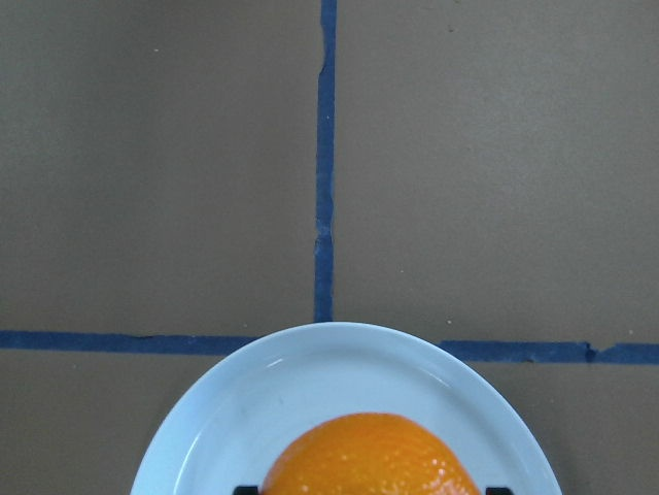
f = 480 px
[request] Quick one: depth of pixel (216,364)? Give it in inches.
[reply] approx. 8.8 inches
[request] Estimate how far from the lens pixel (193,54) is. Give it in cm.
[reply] approx. 29.9 centimetres
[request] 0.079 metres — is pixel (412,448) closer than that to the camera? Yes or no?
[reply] no
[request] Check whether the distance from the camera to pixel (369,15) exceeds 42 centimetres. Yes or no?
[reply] no
